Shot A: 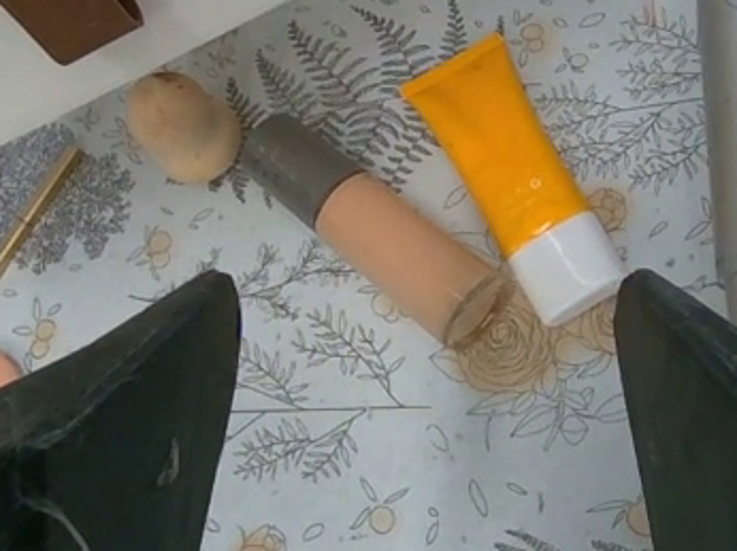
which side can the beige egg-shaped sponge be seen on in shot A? left
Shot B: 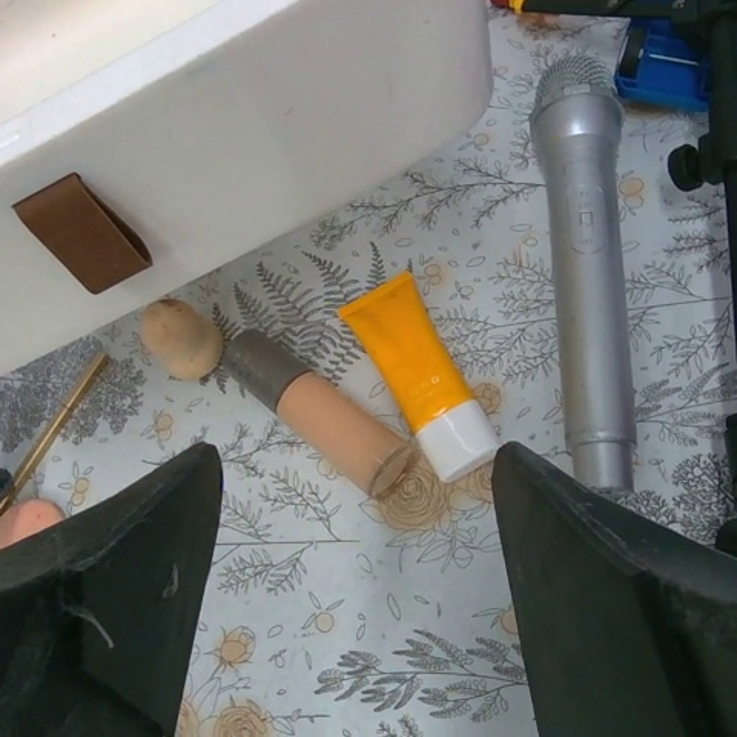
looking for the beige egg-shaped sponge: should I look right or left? left
